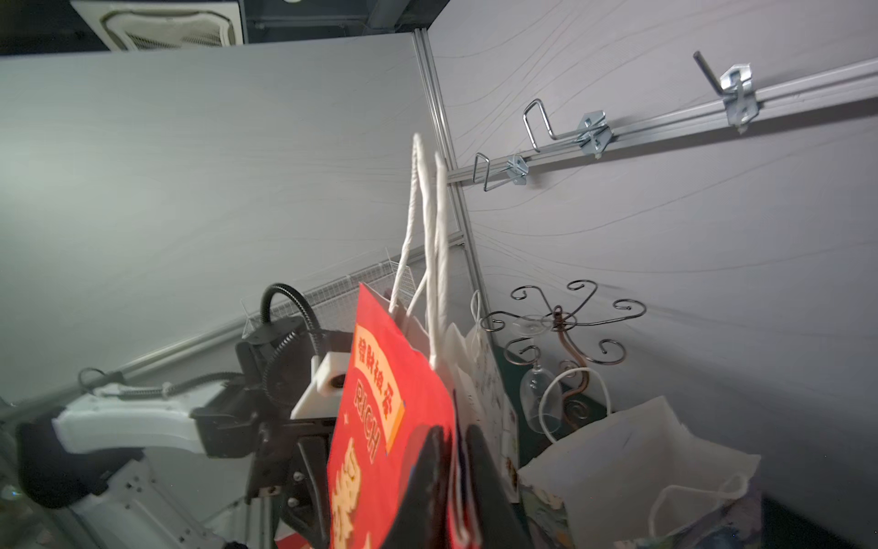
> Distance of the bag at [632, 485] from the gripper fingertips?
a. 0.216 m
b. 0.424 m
b. 0.424 m
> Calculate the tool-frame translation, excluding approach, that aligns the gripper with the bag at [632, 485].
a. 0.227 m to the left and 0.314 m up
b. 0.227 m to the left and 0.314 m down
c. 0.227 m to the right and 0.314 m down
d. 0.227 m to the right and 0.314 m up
c. 0.227 m to the right and 0.314 m down
